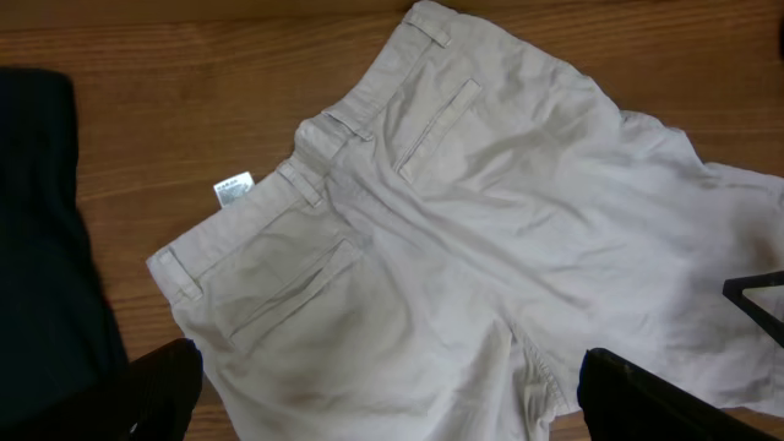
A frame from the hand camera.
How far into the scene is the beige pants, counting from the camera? 40.5 cm
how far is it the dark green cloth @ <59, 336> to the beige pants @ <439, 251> 35.2 cm
